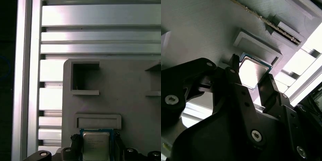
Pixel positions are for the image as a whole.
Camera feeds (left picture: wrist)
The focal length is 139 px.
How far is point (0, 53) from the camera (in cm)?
111.6
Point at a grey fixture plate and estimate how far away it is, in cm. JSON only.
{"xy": [133, 104], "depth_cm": 18.0}
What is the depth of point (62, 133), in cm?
18.3
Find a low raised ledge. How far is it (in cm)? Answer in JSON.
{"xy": [97, 121], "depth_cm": 17.3}
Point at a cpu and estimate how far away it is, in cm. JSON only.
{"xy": [96, 146], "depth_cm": 14.4}
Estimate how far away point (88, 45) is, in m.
0.196
